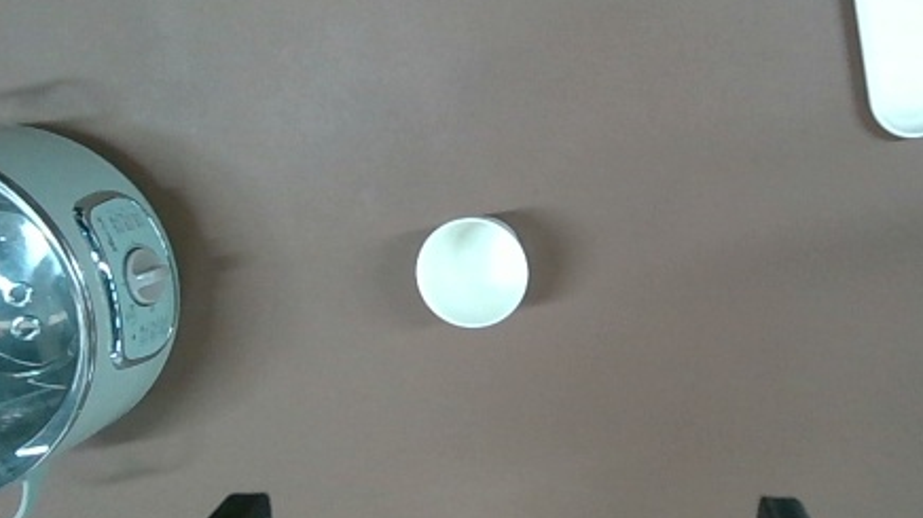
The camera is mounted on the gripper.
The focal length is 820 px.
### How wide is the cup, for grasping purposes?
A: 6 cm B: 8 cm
B

